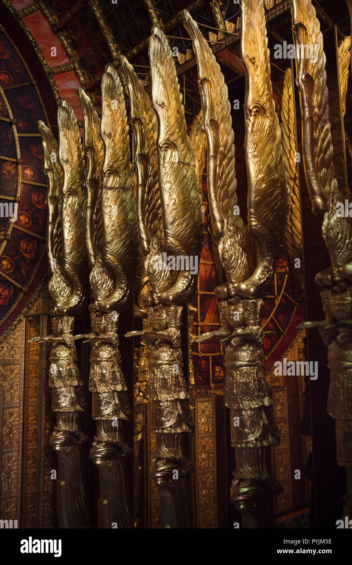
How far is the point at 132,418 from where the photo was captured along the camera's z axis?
4.56m

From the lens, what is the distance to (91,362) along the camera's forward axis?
449 centimetres

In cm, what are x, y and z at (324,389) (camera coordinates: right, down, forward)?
(93, 67, 326)

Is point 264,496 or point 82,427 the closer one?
point 264,496

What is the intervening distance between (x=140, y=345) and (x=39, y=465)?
1.85m

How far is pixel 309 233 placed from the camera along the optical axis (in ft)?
11.9

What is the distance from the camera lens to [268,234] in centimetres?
334

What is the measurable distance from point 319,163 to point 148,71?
3.74 metres

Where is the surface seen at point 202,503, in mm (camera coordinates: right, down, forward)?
(229, 1927, 4590)

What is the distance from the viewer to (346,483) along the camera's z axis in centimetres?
289

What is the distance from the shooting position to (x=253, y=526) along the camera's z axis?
322cm

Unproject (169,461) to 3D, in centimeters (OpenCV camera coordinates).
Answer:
(-5, 128, 377)

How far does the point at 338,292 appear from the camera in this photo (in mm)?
2920

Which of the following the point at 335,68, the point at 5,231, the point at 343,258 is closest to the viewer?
the point at 343,258

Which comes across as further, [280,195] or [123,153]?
[123,153]

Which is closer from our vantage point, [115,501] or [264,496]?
[264,496]

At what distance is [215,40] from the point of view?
480cm

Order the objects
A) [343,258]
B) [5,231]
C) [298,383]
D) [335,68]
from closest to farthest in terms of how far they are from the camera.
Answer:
1. [343,258]
2. [335,68]
3. [298,383]
4. [5,231]

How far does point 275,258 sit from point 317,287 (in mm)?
334

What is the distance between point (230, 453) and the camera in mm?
4004

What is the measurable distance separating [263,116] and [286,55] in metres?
0.99

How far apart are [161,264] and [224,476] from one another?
1954mm

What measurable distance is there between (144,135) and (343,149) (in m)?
1.73
